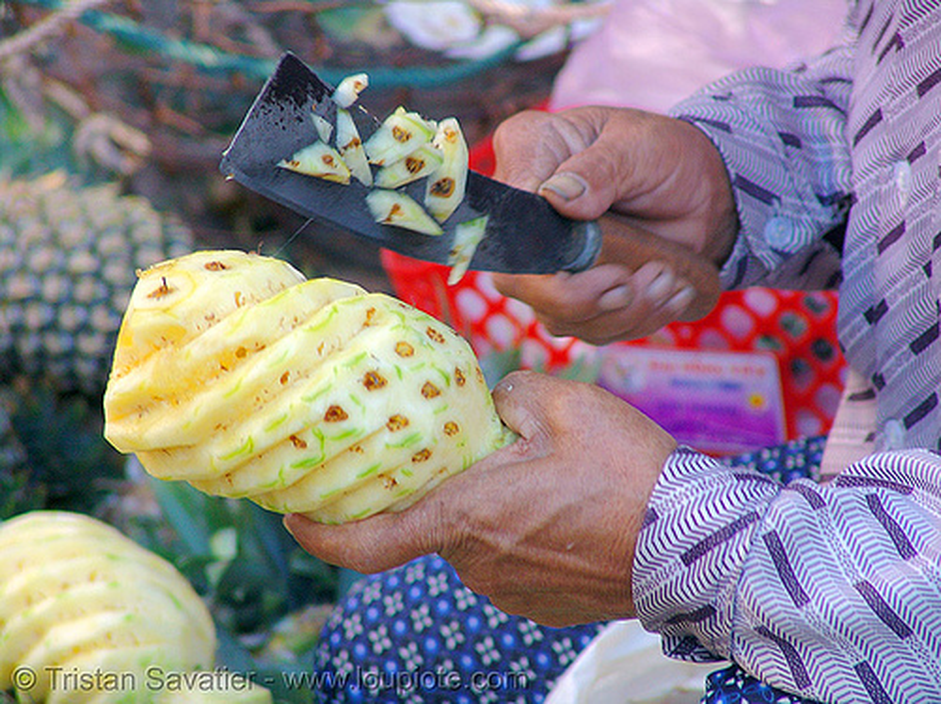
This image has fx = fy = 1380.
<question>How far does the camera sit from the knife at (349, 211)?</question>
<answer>Looks like 0.576 metres.</answer>
